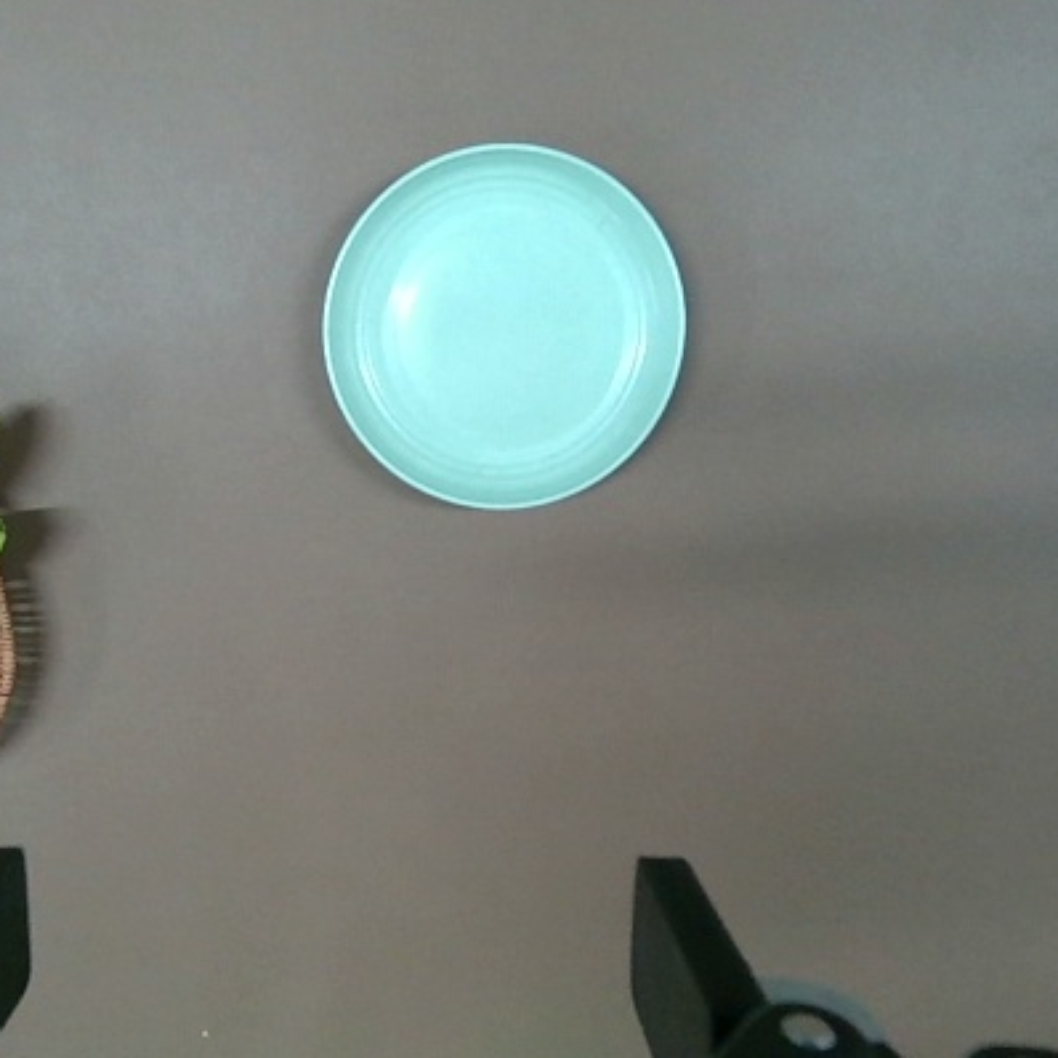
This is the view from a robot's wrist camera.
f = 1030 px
In camera coordinates, the plate located at (503, 309) has a depth of 58 cm.
The plate located at (503, 309) is approximately 20 cm in width.
